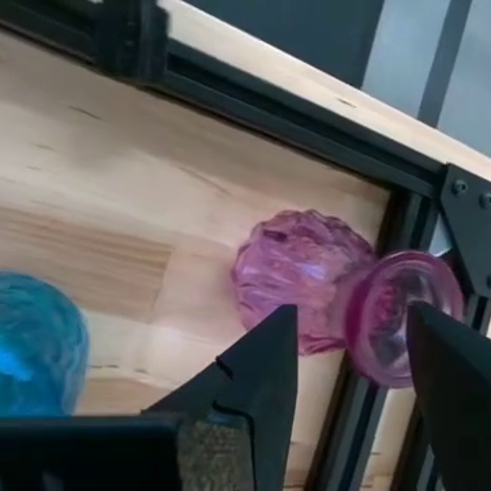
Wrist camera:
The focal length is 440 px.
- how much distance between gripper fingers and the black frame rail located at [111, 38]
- 5.3 inches.
